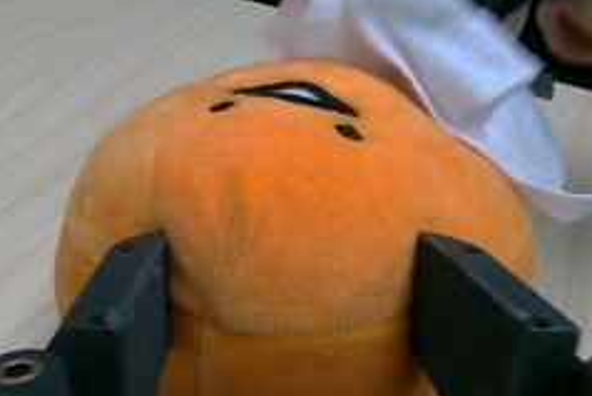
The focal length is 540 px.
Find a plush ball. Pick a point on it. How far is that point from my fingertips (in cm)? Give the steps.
Where the fingertips would meet: at (289, 272), depth ≈ 11.4 cm
Plush ball: at (289, 210), depth ≈ 9.0 cm
Forward = object depth - fingertip depth = 9.0 - 11.4 = -2.4 cm
Right of the fingertips ≈ -0.2 cm
Down from the fingertips ≈ -1.2 cm
Straight-line distance = sqrt(forward^2 + right^2 + down^2) = sqrt((-2.4)^2 + (-0.2)^2 + (-1.2)^2) = 2.7 cm
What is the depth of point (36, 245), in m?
0.225
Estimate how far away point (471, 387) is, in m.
0.077
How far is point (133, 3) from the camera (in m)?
0.453
